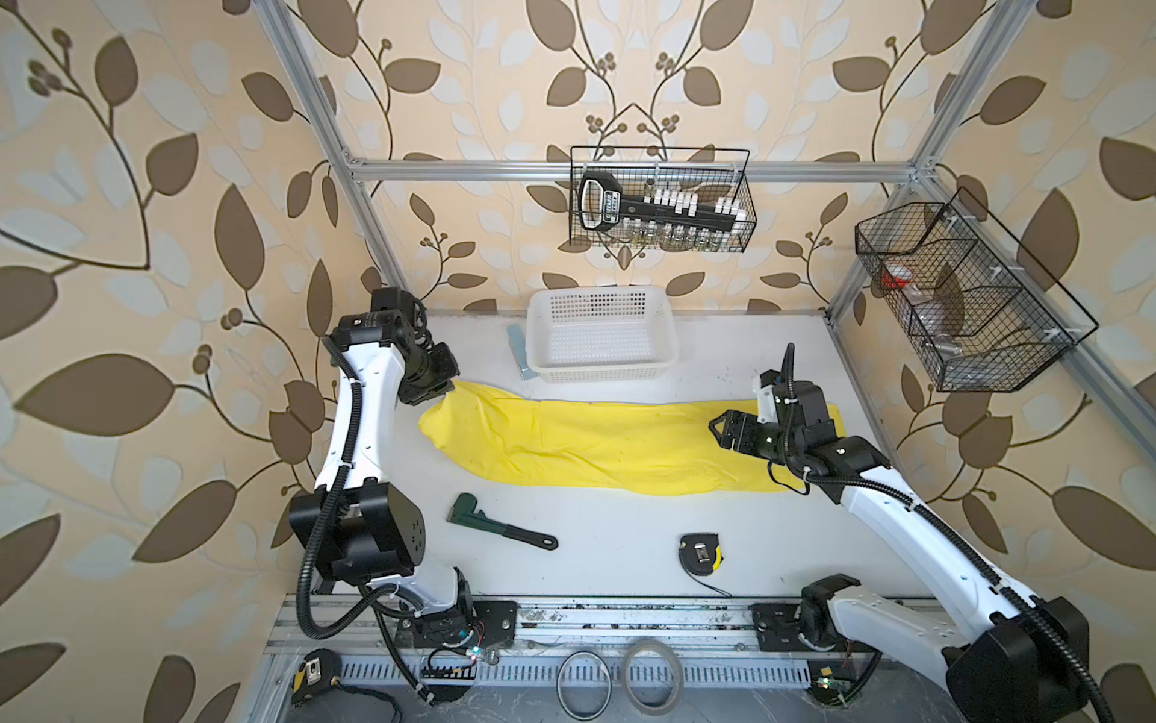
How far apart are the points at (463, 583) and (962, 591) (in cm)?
63.5
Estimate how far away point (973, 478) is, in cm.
81.3
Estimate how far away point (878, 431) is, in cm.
105.2
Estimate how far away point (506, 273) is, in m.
1.167
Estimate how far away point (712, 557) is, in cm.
80.2
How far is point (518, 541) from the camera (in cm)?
84.5
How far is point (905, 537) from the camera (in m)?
0.482
